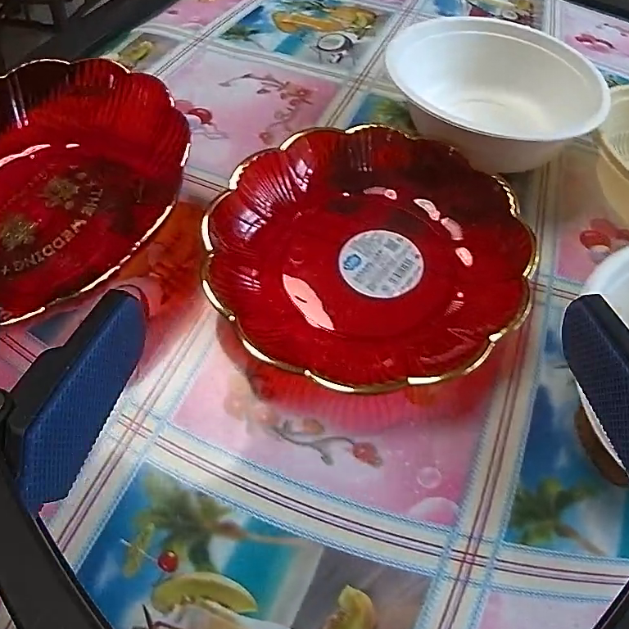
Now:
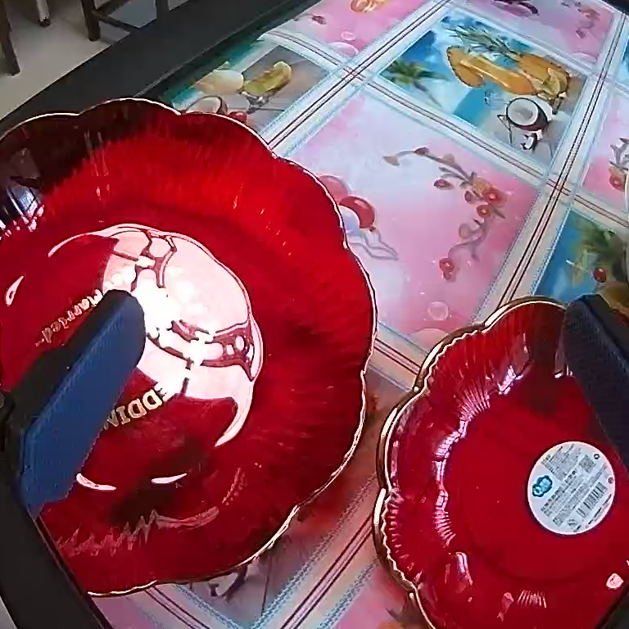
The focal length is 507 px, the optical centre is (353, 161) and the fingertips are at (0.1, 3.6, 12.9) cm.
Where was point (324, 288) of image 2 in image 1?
[165, 144]
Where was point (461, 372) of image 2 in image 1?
[262, 177]
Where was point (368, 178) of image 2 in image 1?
[207, 96]
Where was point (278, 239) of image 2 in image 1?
[139, 132]
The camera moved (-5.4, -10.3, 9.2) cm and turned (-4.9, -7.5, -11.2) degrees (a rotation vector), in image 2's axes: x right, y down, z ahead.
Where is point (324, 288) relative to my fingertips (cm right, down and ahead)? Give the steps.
Match in image 1: (165, 144)
Lens distortion: small
With the camera's turn undone = (165, 144) rotated by (4.9, 7.5, 11.2) degrees = (246, 73)
Disparity in y = 73 - 288 = -215 px
Pixels from centre = 73 - 161 = -88 px
Depth = (focal length · move down - pixels from centre · move ahead) / disparity = (507 · (-10.3) - (-88) · 9.2) / (-215) = (-5222.1 - (-809.6)) / (-215) = -4412.5 / (-215) = 20.5 cm
Right of the camera = (x - centre x) · depth / focal length = (324 - 353) · 20.5 / 507 = -1.2 cm
Down from the camera = (y - centre y) · depth / focal length = (288 - 161) · 20.5 / 507 = 5.1 cm
Offset = (right, down, depth) - fingertips = (-1.2, 5.1, 20.5) - (0.1, 3.6, 12.9) = (-1.3, 1.5, 7.6) cm
Would closing now pinch that exact spot? no
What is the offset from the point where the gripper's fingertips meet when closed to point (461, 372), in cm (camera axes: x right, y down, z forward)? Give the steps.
Match in image 1: (262, 177)
Lens distortion: noticeable, but triangulation still works here
With the camera's turn undone = (262, 177) rotated by (4.9, 7.5, 11.2) degrees = (332, 123)
Disparity in y = 123 - 372 = -249 px
Pixels from centre = 123 - 161 = -38 px
Depth = (focal length · move down - pixels from centre · move ahead) / disparity = (507 · (-10.3) - (-38) · 9.2) / (-249) = (-5222.1 - (-349.6)) / (-249) = -4872.5 / (-249) = 19.6 cm
Right of the camera ≈ 4.5 cm
Down from the camera ≈ 8.8 cm
Offset = (right, down, depth) - fingertips = (4.5, 8.8, 19.6) - (0.1, 3.6, 12.9) = (4.4, 5.2, 6.7) cm
Would closing now pinch that exact spot? no
